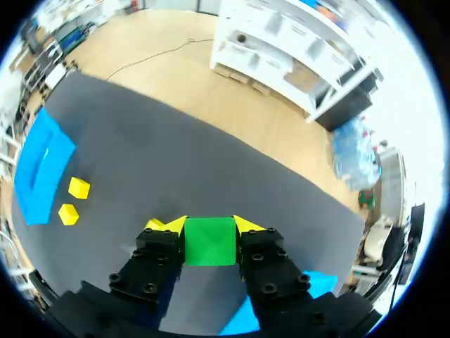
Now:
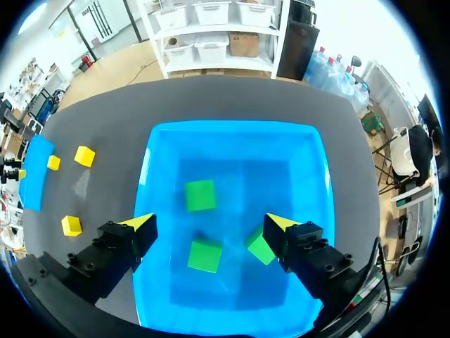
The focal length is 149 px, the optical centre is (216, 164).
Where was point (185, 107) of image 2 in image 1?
[283, 219]
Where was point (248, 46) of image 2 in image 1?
[304, 80]
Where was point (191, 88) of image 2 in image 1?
[292, 194]
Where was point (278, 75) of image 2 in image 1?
[315, 120]
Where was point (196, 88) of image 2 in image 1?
[296, 196]
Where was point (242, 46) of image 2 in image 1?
[299, 77]
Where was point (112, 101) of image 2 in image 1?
[193, 143]
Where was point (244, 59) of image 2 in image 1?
[294, 89]
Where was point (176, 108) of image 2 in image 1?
[276, 216]
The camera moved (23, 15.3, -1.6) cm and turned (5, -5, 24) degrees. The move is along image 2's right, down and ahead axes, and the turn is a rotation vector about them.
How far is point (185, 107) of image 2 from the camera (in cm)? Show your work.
Same point in image 1: (283, 219)
Lens distortion: too large to triangulate
Estimated depth ~ 23.6 cm
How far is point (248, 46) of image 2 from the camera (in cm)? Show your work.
Same point in image 1: (304, 80)
Lens distortion: too large to triangulate
Estimated depth ~ 104.0 cm
